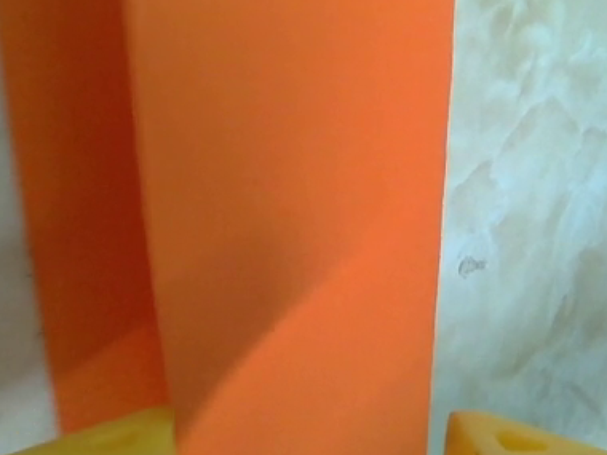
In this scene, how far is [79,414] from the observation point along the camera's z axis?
10.9 cm

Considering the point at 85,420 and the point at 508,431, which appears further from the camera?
the point at 85,420

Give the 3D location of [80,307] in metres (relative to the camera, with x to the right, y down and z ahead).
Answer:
(-0.036, 0.013, 0.103)

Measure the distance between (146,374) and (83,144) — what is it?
4.5cm

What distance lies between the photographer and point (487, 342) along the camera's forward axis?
0.659ft

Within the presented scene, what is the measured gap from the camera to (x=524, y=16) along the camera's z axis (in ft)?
0.520

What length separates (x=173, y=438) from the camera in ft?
0.273

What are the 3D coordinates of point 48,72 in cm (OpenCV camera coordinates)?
(-3.6, -2.2, 8.8)

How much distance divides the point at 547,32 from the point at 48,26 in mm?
133

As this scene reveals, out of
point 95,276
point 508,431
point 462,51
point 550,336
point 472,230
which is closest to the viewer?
point 508,431

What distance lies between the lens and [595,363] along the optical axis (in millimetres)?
275

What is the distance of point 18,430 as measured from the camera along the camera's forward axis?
102 millimetres

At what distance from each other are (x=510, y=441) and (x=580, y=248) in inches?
6.54

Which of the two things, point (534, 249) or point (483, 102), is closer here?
point (483, 102)

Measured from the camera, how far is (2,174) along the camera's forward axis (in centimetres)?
8.8

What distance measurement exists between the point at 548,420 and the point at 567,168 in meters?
0.116

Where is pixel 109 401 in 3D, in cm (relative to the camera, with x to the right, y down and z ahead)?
(-3.4, 3.1, 11.3)

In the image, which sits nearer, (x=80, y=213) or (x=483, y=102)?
(x=80, y=213)

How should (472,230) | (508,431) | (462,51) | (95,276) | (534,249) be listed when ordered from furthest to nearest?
1. (534,249)
2. (472,230)
3. (462,51)
4. (95,276)
5. (508,431)

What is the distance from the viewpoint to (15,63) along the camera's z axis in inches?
3.33

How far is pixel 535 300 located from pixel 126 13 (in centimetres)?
17.2

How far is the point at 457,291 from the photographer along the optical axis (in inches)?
7.05

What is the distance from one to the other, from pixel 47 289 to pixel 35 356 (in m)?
0.011
